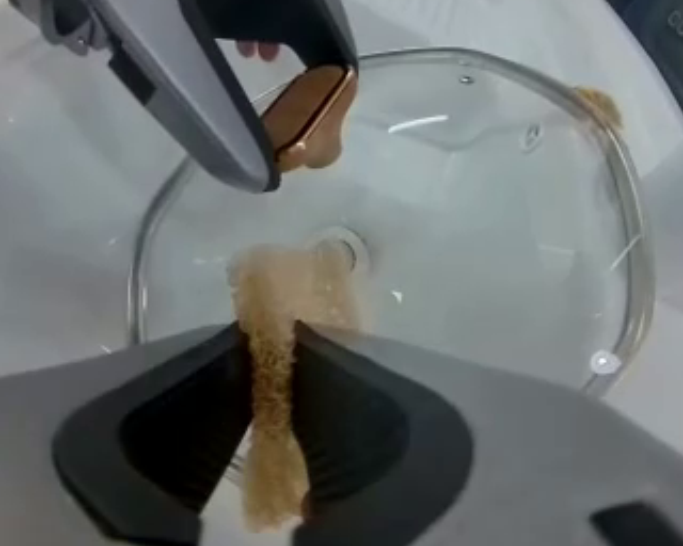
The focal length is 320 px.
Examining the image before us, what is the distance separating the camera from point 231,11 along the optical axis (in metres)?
0.126

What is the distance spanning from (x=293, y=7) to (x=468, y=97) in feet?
0.769

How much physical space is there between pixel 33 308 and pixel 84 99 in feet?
0.704

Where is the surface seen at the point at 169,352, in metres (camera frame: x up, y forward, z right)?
(-0.024, 0.082, -0.045)

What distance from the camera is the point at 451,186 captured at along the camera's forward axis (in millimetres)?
310

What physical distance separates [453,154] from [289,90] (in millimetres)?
239

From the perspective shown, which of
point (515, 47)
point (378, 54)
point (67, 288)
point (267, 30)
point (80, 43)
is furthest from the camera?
point (515, 47)

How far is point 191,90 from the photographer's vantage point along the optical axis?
3.18 inches

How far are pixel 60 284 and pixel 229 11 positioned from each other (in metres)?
0.251

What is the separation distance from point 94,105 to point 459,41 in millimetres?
391

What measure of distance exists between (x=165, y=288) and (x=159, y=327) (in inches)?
1.20

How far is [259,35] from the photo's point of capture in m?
0.139

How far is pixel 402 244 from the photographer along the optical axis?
304mm

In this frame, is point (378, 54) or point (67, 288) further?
point (378, 54)

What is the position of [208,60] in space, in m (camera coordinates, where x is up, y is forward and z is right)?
(0.068, 0.082, -0.042)

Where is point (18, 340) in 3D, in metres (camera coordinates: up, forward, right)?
(-0.082, 0.199, -0.261)

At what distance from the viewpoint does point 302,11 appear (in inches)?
4.83

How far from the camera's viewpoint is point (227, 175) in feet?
0.352

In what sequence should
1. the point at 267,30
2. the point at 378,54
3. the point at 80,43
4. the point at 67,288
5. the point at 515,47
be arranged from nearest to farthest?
the point at 80,43, the point at 267,30, the point at 67,288, the point at 378,54, the point at 515,47

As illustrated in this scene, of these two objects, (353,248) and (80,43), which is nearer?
(80,43)

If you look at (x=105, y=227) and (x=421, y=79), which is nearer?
(x=105, y=227)

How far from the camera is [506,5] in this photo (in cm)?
30.0

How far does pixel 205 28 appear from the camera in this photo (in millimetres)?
77
